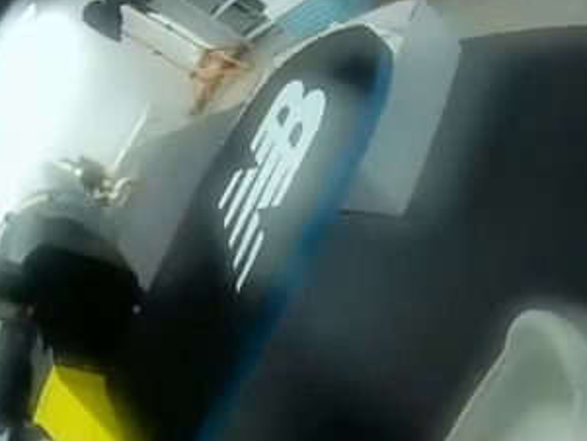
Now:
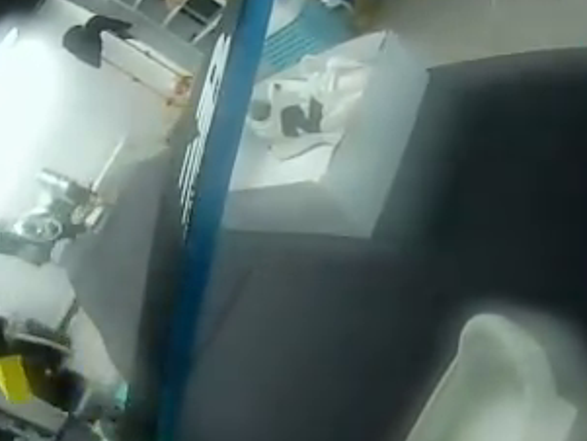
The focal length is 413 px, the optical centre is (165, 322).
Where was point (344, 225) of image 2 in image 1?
[376, 202]
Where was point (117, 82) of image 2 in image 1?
[139, 56]
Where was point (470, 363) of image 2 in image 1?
[518, 364]
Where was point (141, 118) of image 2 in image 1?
[164, 91]
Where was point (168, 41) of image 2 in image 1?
[190, 14]
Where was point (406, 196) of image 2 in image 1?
[442, 173]
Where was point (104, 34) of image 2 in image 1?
[124, 8]
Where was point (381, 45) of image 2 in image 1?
[411, 14]
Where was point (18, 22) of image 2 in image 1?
out of view
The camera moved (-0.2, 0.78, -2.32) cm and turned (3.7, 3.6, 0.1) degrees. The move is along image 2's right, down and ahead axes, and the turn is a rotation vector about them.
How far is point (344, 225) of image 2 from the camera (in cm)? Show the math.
Same point in image 1: (376, 202)
Lens distortion: too large to triangulate
Depth by eye ~ 44.3 cm
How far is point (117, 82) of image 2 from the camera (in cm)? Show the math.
Same point in image 1: (139, 56)
Lens distortion: too large to triangulate
Depth by eye ~ 423.7 cm
